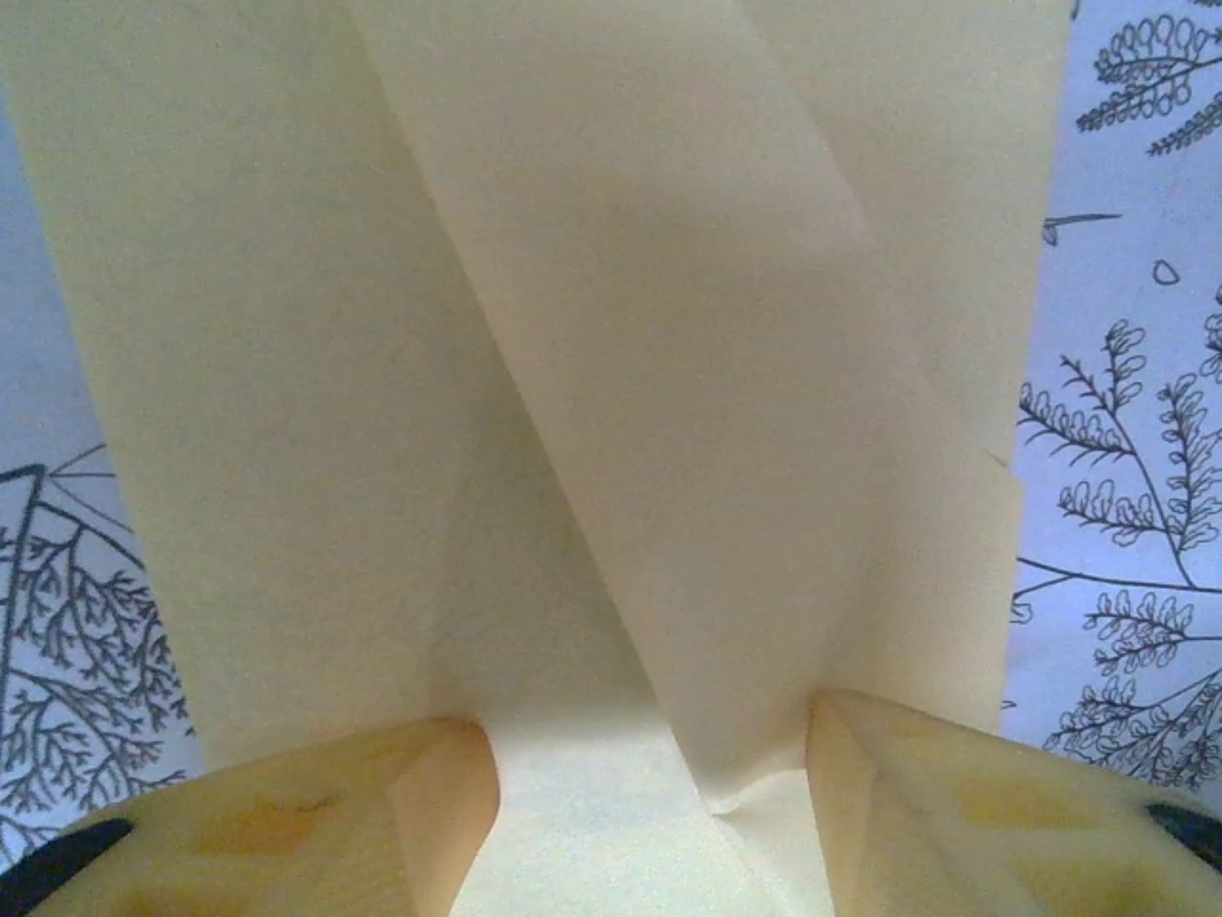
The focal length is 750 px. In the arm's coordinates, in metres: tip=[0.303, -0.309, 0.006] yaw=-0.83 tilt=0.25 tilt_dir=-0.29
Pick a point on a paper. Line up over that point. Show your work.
Paper: pixel (655, 812)
Spot straight below the gripper: (631, 732)
Gap right in the image ≈ 0.003 m
Gap up in the image ≈ -0.013 m
Image right, in the arm's axes = (cos(yaw), sin(yaw)) = (cos(-0.83), sin(-0.83)) = (0.675, -0.738)
Image up, in the arm's axes = (-sin(yaw), cos(yaw)) = (0.738, 0.675)
Move = gap right × image right + gap up × image up = 0.003 × (0.675, -0.738) + (-0.013) × (0.738, 0.675) = (-0.008, -0.011) m
New position = tip + move = (0.303, -0.309) + (-0.008, -0.011) = (0.295, -0.320) m
Length of the move = √((-0.008)² + (-0.011)²) = 0.014 m
Already lined up (within 0.02 m)? 0.014 < 0.02, so yes
